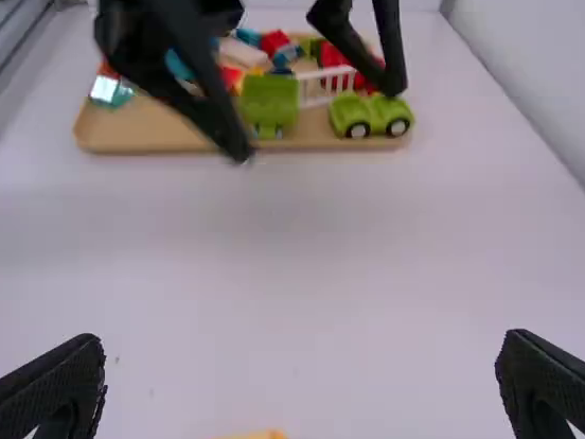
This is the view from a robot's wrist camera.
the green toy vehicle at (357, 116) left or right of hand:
right
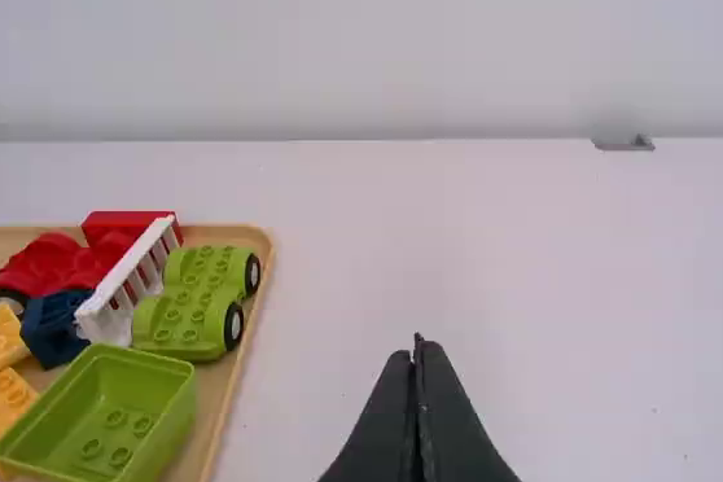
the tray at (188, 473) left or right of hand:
left
